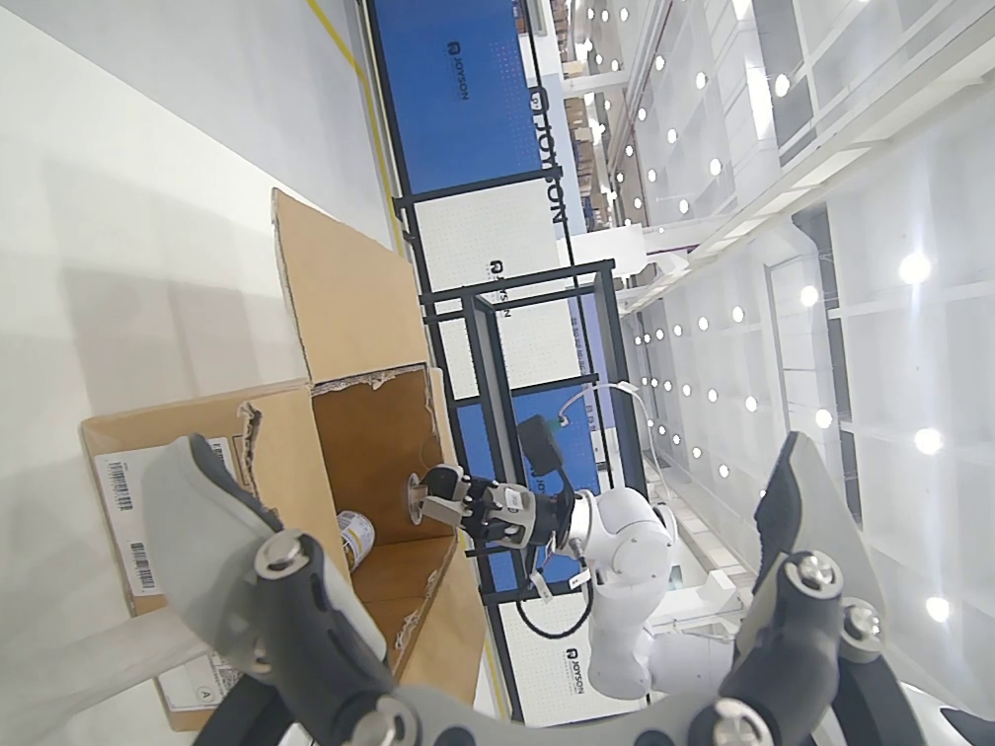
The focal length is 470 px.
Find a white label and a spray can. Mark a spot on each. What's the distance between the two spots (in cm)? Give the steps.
White label: pixel (116, 470), depth ≈ 30.7 cm
Spray can: pixel (353, 528), depth ≈ 52.2 cm
Gap across the image ≈ 11.4 cm
Depth gap = 52.2 − 30.7 = 21.5 cm
Total distance = √(gap across the image² + depth gap²) = √(11.4² + 21.5²) = 24.3 cm
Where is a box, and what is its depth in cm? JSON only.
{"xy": [341, 437], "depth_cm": 59.6}
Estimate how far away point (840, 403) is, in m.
5.063
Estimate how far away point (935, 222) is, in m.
3.897
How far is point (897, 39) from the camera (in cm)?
343.7
